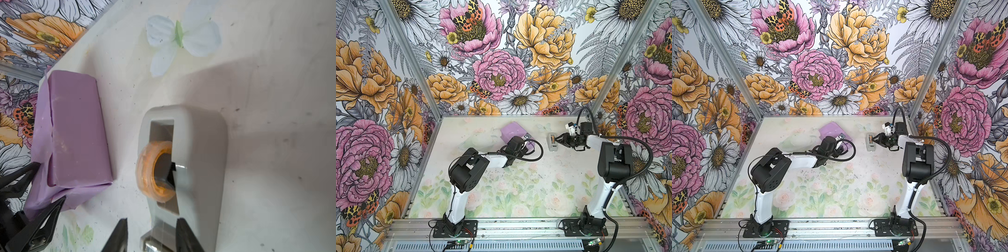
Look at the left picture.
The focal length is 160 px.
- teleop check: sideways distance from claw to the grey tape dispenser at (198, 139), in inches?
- Right: 1.3 inches.
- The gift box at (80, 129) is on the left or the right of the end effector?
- Left.
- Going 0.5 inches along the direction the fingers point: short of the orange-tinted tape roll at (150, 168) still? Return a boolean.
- True
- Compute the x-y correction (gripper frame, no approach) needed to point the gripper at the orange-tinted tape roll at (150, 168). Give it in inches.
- Right: 0.0 inches, up: 0.8 inches.
